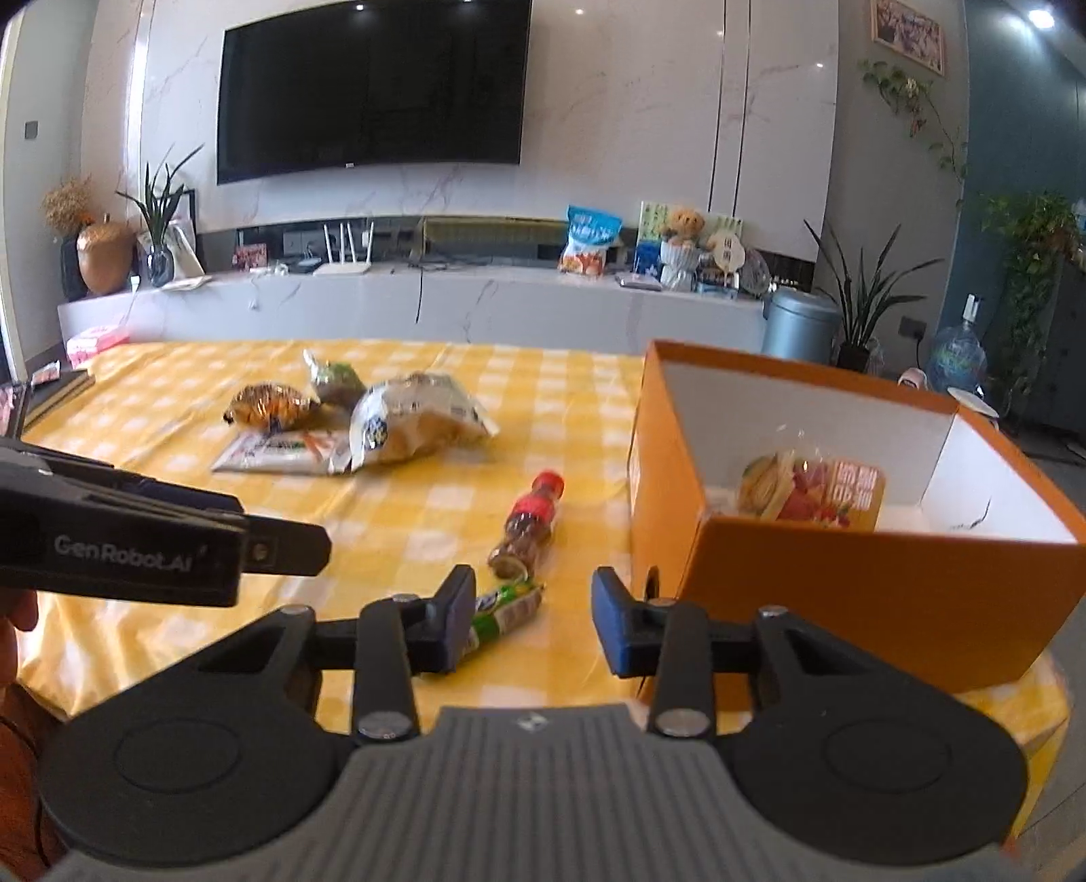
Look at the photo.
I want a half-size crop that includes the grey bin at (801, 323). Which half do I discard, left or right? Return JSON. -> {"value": "left"}
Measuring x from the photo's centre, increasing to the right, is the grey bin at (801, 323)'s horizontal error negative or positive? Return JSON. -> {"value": "positive"}
